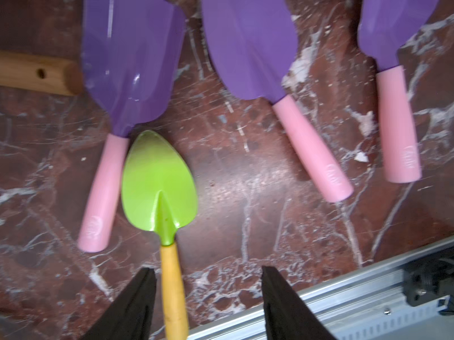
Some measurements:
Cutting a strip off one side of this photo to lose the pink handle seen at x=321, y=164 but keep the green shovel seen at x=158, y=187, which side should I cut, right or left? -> right
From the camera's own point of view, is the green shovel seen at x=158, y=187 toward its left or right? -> left
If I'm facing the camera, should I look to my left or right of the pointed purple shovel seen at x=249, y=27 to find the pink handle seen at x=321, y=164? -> left
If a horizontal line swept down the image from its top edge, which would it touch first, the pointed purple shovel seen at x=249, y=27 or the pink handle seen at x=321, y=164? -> the pointed purple shovel
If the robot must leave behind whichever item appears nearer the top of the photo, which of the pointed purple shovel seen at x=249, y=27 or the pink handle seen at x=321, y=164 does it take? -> the pink handle
